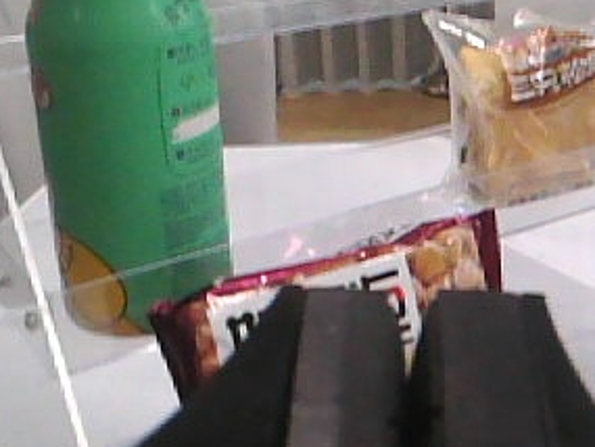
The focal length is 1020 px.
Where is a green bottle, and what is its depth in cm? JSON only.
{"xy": [122, 55], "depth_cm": 35.4}
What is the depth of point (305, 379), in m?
0.094
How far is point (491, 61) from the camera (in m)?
0.468
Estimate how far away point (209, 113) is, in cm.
38.4
